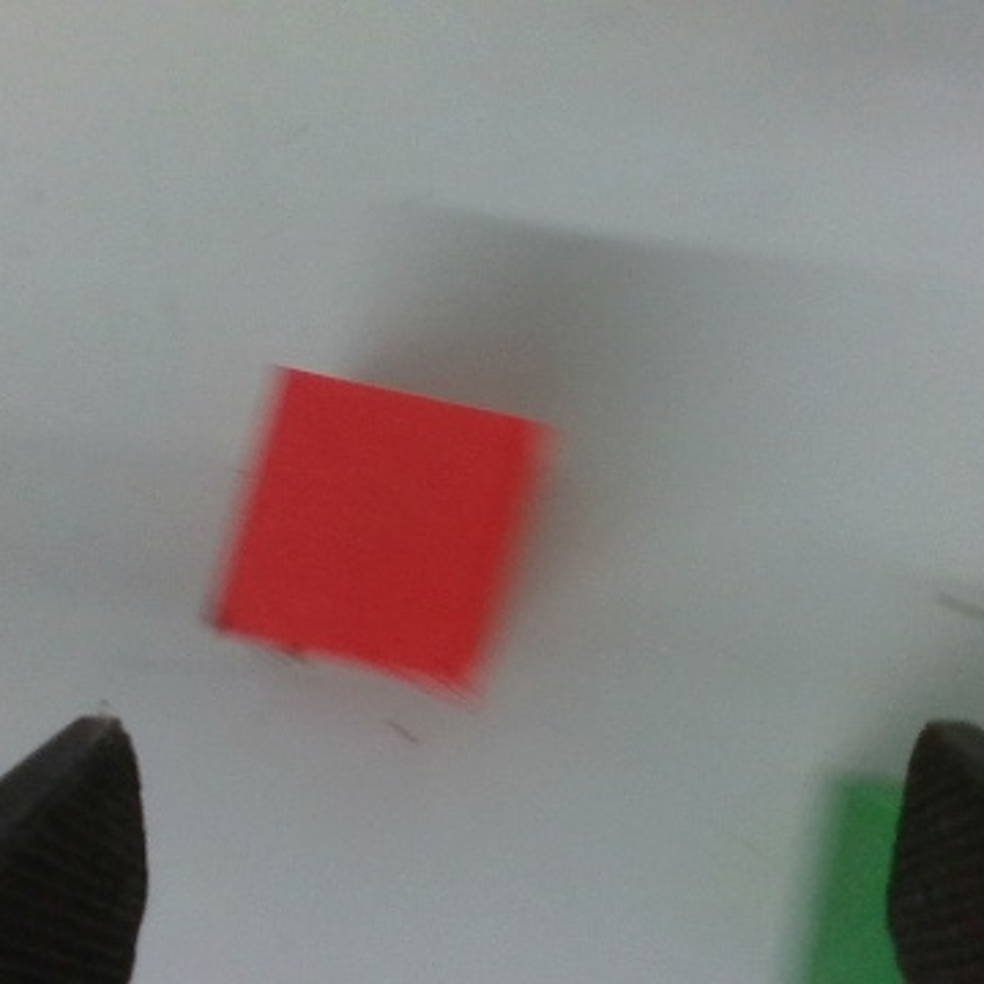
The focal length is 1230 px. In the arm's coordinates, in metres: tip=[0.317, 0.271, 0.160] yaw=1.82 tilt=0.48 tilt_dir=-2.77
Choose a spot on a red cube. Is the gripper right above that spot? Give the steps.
Red cube: pixel (378, 534)
Going straight down, the gripper lands at: (523, 717)
Gap right in the picture ≈ -0.021 m
Gap up in the picture ≈ 0.031 m
Picture right, in the arm's axes = (cos(yaw), sin(yaw)) = (cos(1.82), sin(1.82)) = (-0.247, 0.969)
Picture up, in the arm's axes = (-sin(yaw), cos(yaw)) = (-0.969, -0.247)
Move = gap right × picture right + gap up × picture up = -0.021 × (-0.247, 0.969) + 0.031 × (-0.969, -0.247) = (-0.025, -0.028) m
Goal = tip + move = (0.317, 0.271) + (-0.025, -0.028) = (0.292, 0.243) m
Length of the move = √((-0.025)² + (-0.028)²) = 0.038 m
Lined up (within 0.02 m)? 0.038 ≥ 0.02, so no
